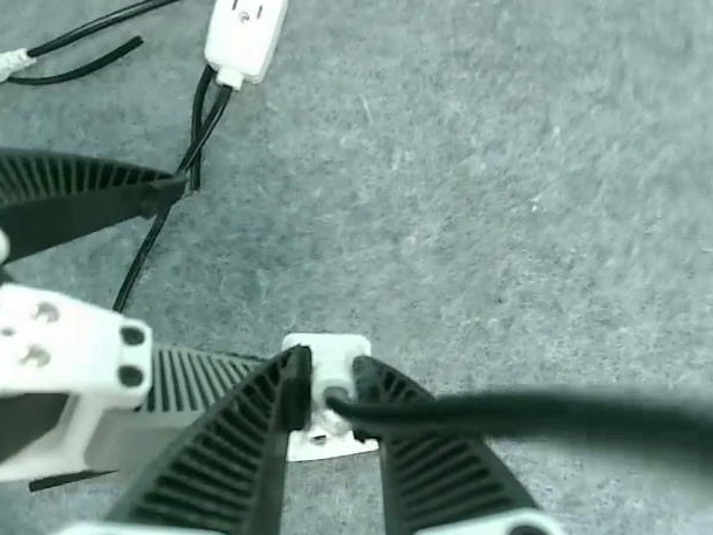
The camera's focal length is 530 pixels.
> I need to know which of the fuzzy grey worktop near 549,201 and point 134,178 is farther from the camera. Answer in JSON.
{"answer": "fuzzy grey worktop near 549,201"}
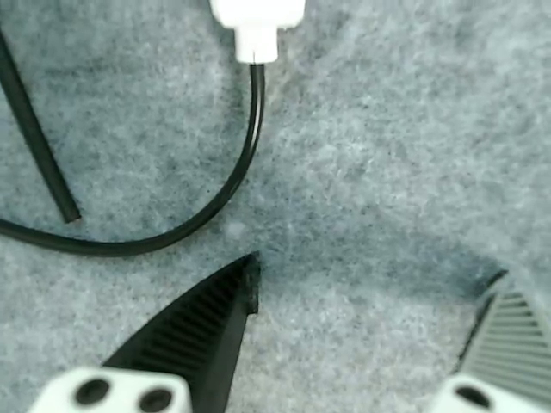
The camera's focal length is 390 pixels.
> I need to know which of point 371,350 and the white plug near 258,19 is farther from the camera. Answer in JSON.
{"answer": "point 371,350"}
